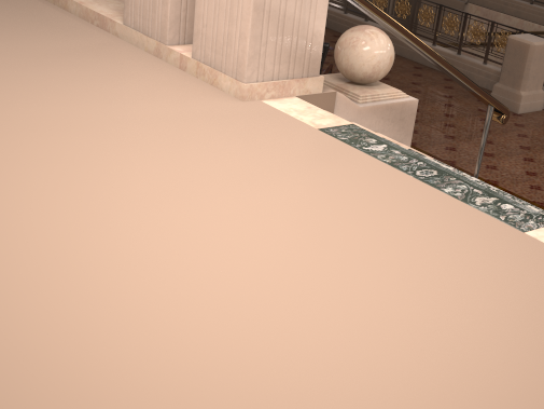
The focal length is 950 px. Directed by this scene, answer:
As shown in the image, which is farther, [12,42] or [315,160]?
[12,42]

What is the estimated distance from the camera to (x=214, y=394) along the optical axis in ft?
11.4

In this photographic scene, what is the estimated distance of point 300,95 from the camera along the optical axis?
23.5 ft

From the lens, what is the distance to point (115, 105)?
6.47 meters

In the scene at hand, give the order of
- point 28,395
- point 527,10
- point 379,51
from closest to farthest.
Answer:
point 28,395
point 379,51
point 527,10

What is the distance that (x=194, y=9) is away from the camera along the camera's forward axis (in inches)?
299

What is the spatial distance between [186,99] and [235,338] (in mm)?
3200

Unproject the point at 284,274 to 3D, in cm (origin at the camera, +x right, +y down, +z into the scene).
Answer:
(6, 33, 443)

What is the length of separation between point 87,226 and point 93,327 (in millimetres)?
968

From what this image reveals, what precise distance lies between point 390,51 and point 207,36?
5.34 ft

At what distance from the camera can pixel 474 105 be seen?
11022 millimetres

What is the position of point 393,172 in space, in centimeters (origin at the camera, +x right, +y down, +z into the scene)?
(75, -20, 585)

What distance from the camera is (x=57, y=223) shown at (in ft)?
15.3

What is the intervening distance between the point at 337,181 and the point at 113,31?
338 cm

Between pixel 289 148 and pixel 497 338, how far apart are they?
2.35 meters

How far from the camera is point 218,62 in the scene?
7.05m

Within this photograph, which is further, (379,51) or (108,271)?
(379,51)

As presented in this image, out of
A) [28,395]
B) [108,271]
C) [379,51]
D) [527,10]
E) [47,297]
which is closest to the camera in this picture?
[28,395]

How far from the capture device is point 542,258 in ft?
16.1

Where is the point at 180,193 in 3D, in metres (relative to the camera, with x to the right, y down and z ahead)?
(-0.50, -0.06, 5.19)

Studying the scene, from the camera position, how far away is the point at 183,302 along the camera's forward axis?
408 cm

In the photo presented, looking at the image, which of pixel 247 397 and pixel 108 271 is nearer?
pixel 247 397

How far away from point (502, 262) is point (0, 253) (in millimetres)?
2450
